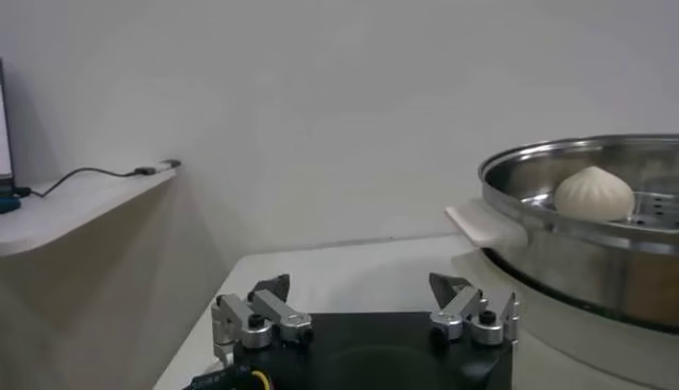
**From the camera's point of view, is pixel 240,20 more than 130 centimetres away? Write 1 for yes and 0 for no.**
0

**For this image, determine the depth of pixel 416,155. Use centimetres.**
67.4

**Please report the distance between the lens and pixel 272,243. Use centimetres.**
75.1

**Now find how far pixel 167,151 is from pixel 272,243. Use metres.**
0.286

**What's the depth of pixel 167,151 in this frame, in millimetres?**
707

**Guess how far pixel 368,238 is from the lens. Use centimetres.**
73.4

